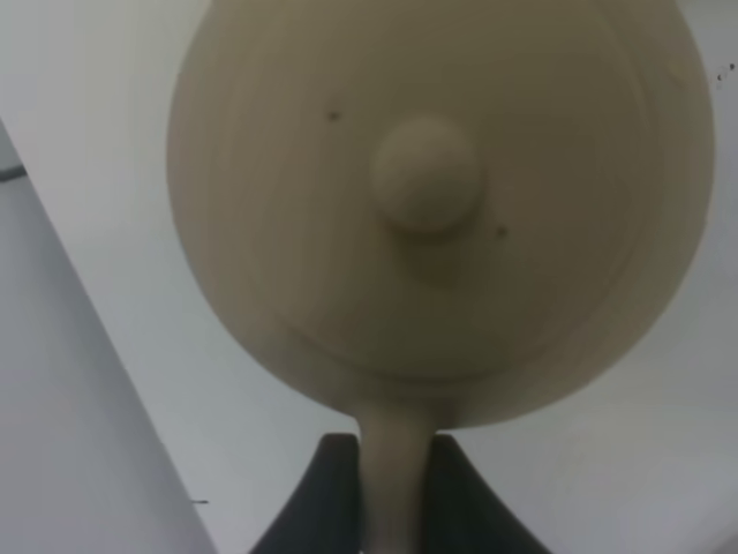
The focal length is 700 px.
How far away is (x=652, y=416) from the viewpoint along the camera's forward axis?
21.5 cm

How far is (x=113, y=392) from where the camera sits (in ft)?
0.932

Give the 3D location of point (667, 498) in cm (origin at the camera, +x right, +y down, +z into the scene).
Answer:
(9.6, 7.2, 22.7)

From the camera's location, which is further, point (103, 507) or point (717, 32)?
point (103, 507)

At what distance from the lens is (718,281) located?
0.185 metres

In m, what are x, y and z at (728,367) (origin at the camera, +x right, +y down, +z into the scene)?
(0.100, 0.026, 0.196)

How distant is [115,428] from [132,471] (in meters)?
0.020

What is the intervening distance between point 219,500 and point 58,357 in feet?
0.280

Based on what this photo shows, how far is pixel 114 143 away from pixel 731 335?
18.8 centimetres

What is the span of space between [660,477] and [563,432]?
0.032 m

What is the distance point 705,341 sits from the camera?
196mm

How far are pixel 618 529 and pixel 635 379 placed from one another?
6.3 cm

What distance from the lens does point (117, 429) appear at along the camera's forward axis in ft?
0.940

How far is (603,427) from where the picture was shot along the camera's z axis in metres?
0.224

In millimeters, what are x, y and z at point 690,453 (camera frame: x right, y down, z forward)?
(98, 54, 215)

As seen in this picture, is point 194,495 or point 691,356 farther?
point 194,495

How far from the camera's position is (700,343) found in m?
0.197

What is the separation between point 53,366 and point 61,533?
6.8 centimetres

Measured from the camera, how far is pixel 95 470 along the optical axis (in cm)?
28.5

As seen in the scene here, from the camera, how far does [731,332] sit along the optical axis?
0.627 ft
